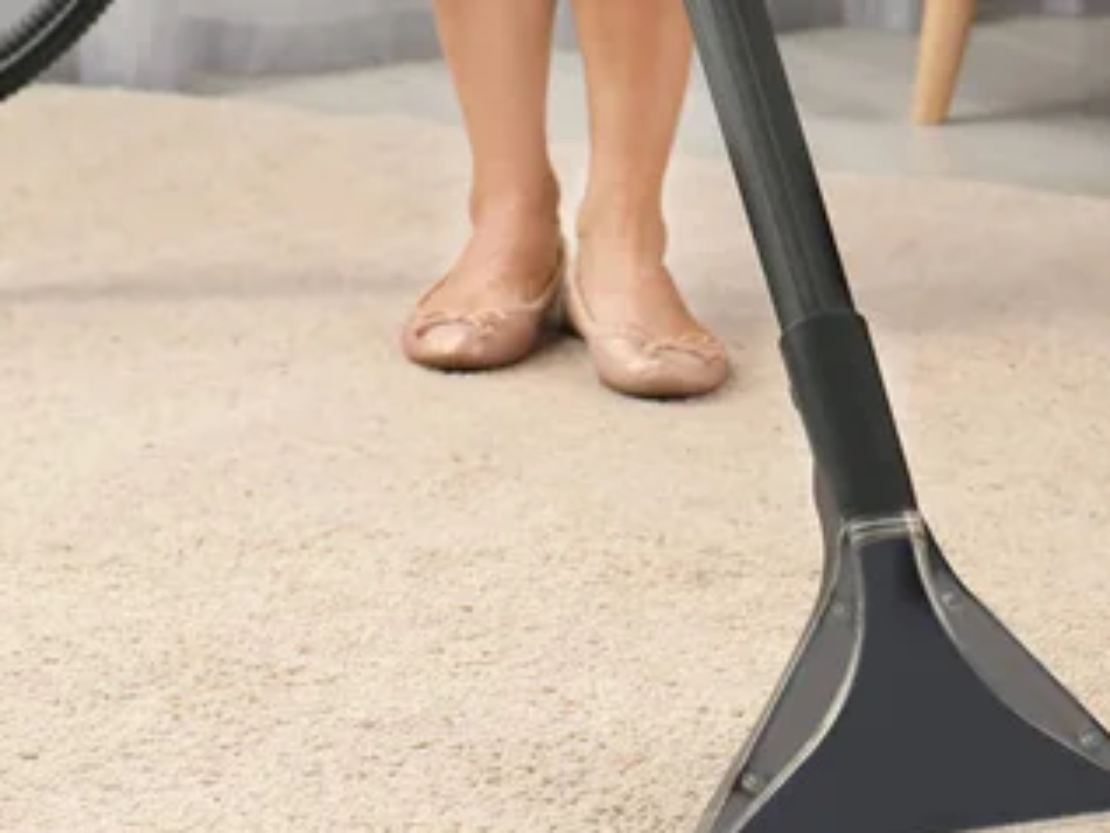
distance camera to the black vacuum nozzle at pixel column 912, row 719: 222.2 centimeters.
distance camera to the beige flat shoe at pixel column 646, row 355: 291.8 centimeters.
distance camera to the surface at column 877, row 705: 221.4 centimeters.
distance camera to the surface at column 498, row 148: 304.2 centimeters.
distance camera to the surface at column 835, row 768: 221.9 centimeters.
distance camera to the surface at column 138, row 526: 265.2 centimeters.
